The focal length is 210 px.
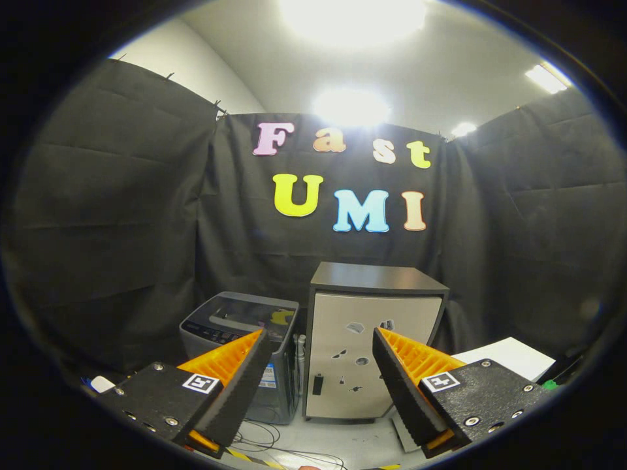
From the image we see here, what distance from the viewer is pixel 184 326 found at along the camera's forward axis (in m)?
0.597

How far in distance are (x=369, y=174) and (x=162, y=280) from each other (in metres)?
1.509

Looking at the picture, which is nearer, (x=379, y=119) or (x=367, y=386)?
(x=367, y=386)

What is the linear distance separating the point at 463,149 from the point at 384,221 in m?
0.960

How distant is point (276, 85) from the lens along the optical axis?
2.027 metres

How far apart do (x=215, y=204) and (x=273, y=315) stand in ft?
2.859

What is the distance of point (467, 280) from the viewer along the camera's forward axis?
1.037m

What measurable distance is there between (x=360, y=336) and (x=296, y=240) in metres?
0.890

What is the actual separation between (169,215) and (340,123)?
1.374 metres

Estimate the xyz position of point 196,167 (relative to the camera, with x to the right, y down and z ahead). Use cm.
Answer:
(-74.3, -49.3, 114.6)

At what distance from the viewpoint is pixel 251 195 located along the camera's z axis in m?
1.298

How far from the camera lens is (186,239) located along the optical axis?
1.134 metres

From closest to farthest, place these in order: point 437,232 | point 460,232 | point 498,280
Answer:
1. point 498,280
2. point 460,232
3. point 437,232

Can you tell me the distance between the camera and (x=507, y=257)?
80.8cm

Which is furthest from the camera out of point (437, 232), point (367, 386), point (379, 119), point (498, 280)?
point (379, 119)

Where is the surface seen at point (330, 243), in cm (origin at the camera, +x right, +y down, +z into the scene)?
(10.9, 5.9, 135.1)

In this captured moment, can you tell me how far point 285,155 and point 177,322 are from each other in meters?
1.410

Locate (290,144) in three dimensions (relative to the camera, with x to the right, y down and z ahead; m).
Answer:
(-0.168, -0.719, 1.358)

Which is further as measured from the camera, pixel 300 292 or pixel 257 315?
pixel 300 292

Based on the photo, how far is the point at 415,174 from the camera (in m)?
1.384

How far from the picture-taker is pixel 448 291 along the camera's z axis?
49.0 centimetres

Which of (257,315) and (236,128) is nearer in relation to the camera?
(257,315)

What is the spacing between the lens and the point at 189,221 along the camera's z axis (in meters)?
1.153
